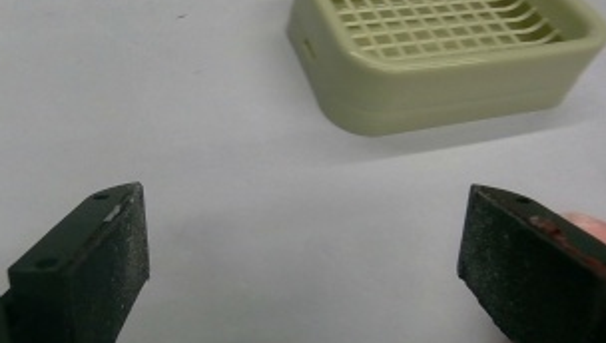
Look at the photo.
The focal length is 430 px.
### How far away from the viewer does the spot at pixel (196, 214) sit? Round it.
~15 centimetres.

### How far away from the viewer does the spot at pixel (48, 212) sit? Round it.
~14 centimetres.

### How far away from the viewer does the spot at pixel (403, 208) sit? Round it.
~17 centimetres.

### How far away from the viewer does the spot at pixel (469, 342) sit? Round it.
~14 centimetres.

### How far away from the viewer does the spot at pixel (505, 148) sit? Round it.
~19 centimetres.

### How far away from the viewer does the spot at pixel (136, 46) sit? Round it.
~19 centimetres.

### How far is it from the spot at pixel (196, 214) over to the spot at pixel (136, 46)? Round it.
~9 centimetres.

